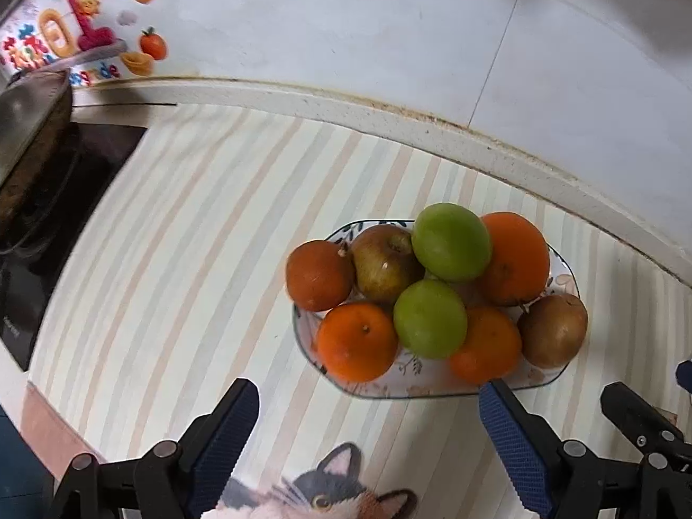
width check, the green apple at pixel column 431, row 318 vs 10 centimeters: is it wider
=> no
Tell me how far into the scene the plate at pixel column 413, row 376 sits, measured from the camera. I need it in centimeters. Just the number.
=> 26.5
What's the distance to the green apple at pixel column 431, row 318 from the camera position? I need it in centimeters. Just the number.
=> 21.3
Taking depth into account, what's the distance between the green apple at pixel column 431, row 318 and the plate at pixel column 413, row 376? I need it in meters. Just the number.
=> 0.075
